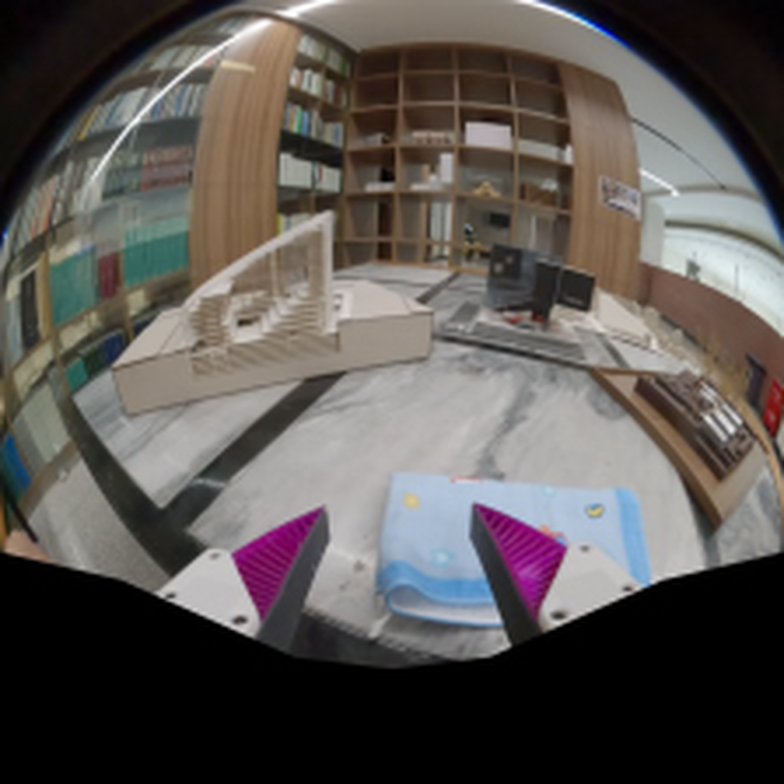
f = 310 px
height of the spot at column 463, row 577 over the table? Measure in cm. 1.6 cm
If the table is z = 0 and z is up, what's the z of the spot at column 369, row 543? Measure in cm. 0.0 cm
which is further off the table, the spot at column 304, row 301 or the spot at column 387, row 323 the spot at column 304, row 301
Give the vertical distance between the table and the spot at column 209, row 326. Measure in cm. 10.9 cm
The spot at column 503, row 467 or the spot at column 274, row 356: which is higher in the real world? the spot at column 274, row 356
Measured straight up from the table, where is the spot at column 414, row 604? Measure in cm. 1.7 cm
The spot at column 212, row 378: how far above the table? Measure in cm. 3.1 cm
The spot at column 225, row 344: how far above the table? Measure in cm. 7.9 cm
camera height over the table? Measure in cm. 22.4 cm
